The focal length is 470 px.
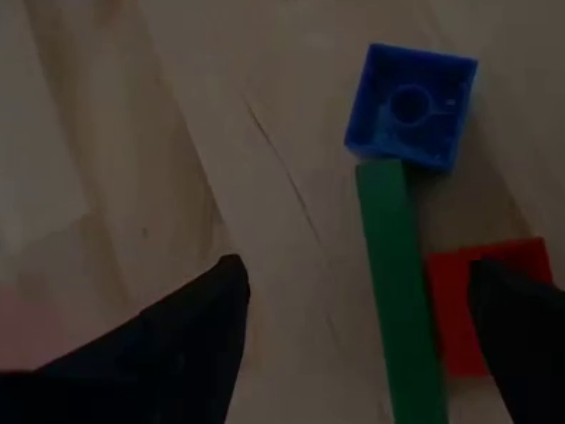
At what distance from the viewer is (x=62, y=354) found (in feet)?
0.62

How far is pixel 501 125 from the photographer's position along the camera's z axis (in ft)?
0.47

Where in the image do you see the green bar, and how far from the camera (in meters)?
(403,298), 0.124 meters

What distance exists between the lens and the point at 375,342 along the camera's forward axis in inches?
5.89

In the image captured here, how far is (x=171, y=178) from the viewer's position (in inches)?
7.11

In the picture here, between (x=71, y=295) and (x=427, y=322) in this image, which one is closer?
(x=427, y=322)

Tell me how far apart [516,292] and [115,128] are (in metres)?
0.16

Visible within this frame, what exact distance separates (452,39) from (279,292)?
104 mm

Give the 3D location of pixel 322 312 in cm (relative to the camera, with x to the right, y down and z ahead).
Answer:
(1.4, 3.4, 15.6)

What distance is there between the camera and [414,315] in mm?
123

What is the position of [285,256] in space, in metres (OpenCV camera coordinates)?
(0.001, 0.015, 0.162)

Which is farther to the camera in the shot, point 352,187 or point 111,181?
point 111,181

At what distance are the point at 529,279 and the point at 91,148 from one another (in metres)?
0.17

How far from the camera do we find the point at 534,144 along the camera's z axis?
0.14 meters

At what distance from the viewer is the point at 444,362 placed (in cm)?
12.5

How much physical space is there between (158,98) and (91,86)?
33 mm

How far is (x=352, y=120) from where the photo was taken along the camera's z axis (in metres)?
0.13
